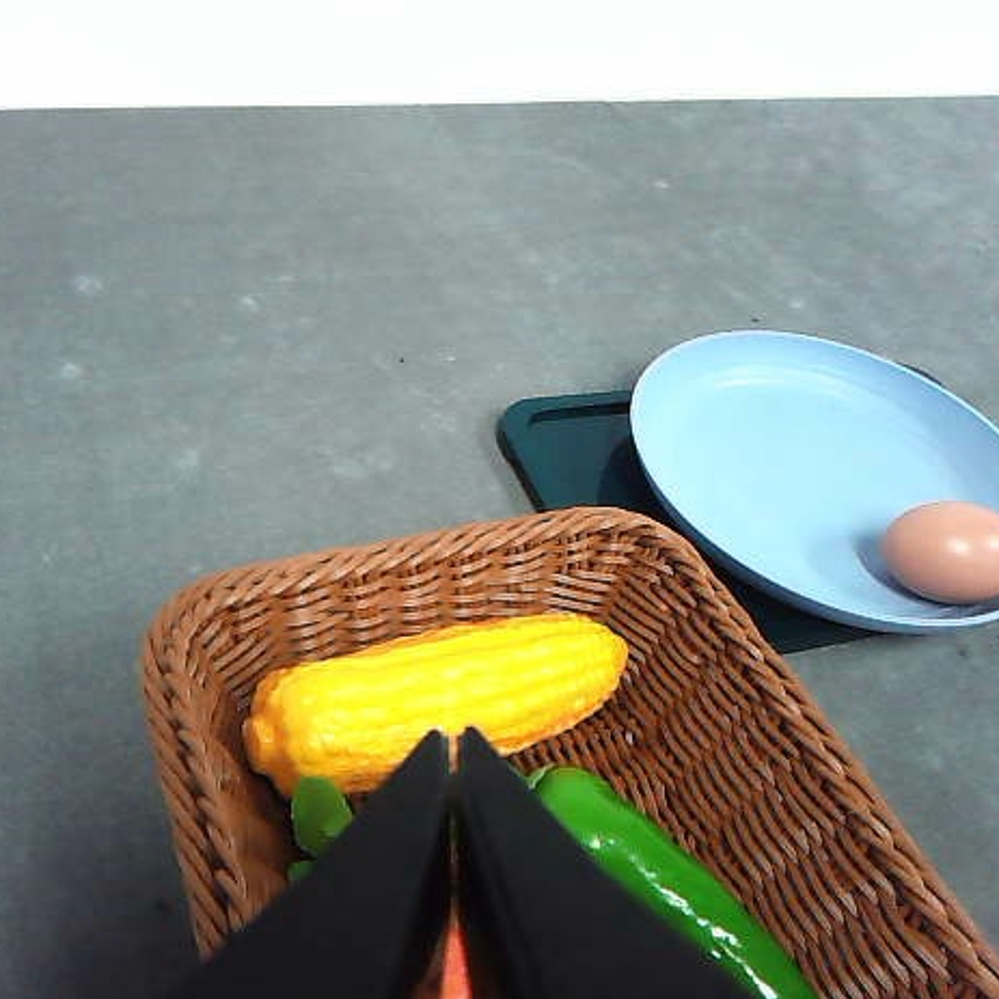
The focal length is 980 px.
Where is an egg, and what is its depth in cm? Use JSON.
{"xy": [952, 551], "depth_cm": 41.9}
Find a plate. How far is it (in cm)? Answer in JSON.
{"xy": [786, 443], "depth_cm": 50.9}
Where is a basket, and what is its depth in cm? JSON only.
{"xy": [713, 739], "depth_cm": 33.6}
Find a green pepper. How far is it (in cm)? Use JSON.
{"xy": [622, 840], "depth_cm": 29.4}
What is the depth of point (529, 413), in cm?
49.0
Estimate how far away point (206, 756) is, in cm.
26.8
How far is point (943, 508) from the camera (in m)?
0.434
